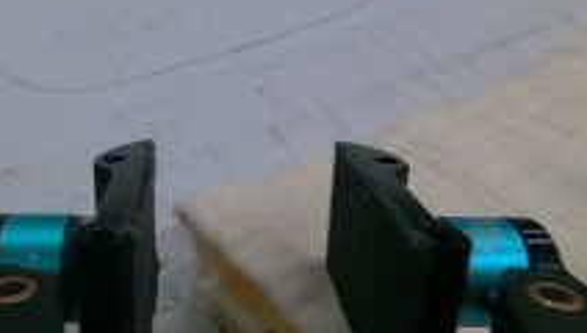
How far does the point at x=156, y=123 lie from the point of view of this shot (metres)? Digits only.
0.162

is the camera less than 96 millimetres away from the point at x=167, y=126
nope

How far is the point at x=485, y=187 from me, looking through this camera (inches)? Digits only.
7.0

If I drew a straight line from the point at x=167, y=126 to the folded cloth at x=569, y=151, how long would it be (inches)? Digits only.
4.7

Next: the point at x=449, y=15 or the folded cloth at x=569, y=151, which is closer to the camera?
folded cloth at x=569, y=151

